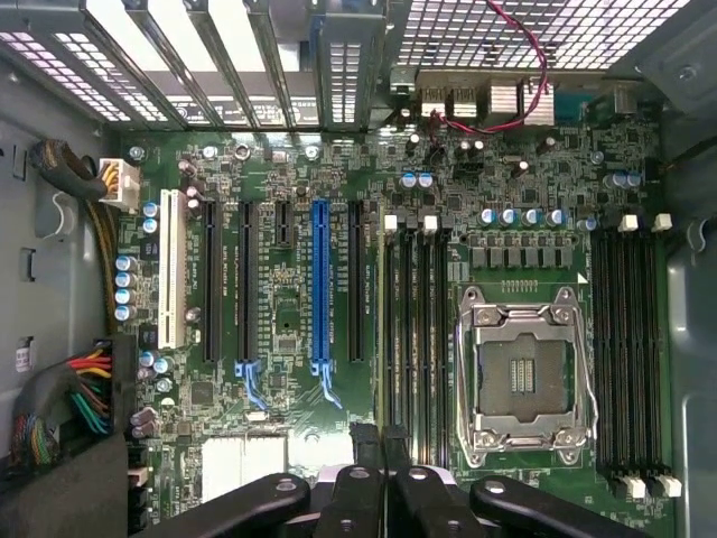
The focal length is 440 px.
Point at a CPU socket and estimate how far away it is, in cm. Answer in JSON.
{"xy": [523, 387], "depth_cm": 25.2}
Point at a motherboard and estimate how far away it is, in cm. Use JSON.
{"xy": [409, 279], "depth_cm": 25.3}
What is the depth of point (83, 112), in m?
0.225
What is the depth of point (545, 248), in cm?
25.5
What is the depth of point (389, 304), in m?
0.252
